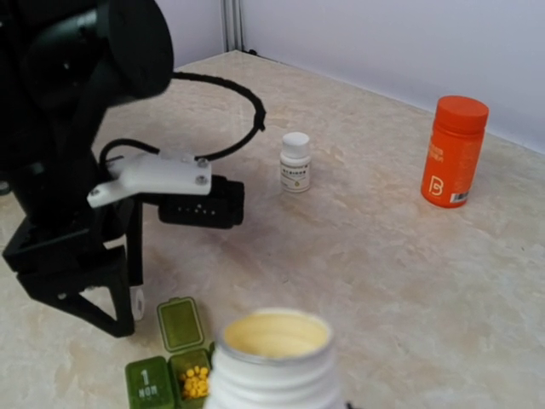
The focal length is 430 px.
The orange bottle at (461,115) vs the small white bottle at (295,142): smaller in real life is the small white bottle.
Left/right direction to push the white pill bottle at (275,362) to the orange bottle at (461,115): right.
Moving the small white bottle at (295,142) over to the orange bottle at (461,115) requires a horizontal shift in the frame to the right.
the white pill bottle at (275,362) is the destination; in depth from the camera, the small white bottle at (295,142) goes closer
the white pill bottle at (275,362) is the destination; in depth from the camera, the orange bottle at (461,115) goes closer
For the small white bottle at (295,142) versus the white pill bottle at (275,362) in the camera frame, the vertical direction is up.
The vertical direction in the picture that takes the orange bottle at (461,115) to the white pill bottle at (275,362) is down.
